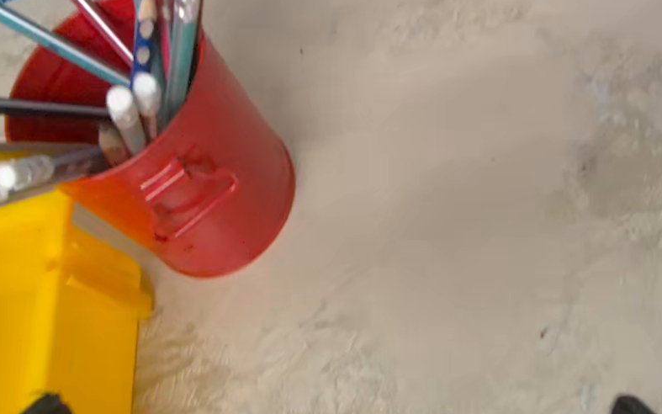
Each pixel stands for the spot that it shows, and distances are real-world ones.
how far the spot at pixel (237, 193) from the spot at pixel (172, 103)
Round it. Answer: 6 centimeters
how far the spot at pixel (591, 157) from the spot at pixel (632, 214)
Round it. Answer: 3 centimeters
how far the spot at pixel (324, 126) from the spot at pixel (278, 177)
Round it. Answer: 5 centimeters
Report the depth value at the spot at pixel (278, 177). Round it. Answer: 30 centimeters
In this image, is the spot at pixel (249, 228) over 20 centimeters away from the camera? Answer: yes
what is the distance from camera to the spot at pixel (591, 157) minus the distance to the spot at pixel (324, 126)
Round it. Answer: -5 centimeters
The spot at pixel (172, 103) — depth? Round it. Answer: 22 centimeters
